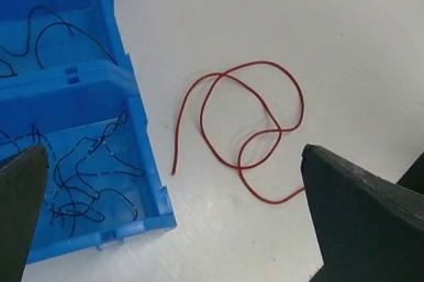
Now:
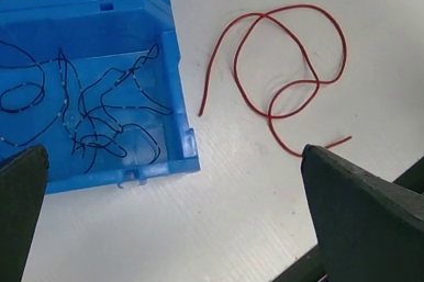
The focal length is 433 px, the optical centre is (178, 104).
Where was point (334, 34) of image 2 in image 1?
[289, 85]
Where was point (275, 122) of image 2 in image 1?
[245, 172]
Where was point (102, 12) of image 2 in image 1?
[70, 86]
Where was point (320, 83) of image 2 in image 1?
[282, 131]
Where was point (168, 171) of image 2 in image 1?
[144, 229]
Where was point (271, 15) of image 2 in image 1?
[230, 74]
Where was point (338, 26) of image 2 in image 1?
[292, 77]
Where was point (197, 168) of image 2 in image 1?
[173, 224]
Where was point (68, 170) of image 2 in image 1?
[49, 242]
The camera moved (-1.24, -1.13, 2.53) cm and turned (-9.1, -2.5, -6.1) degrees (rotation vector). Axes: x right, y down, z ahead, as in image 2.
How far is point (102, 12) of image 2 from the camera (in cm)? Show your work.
Same point in image 1: (70, 86)
Lens distortion: small
With the camera's turn undone = (70, 86) rotated by (9.1, 2.5, 6.1) degrees = (94, 6)
Disparity in x = 94 - 102 = -8 px, too small to triangulate
Estimated depth ~ 36.2 cm
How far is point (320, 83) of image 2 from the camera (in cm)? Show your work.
Same point in image 1: (282, 131)
Lens distortion: small
With the camera's turn undone = (282, 131) rotated by (9.1, 2.5, 6.1) degrees = (302, 74)
Disparity in x = 302 - 320 = -18 px
Pixels from centre = 302 - 178 = 124 px
Depth = (focal length * move right - pixels from centre * move ahead) / disparity = (433 * (-1.24) - 124 * 2.53) / (-18) = (-536.92 - 313.72) / (-18) = -850.64 / (-18) = 47.3 cm
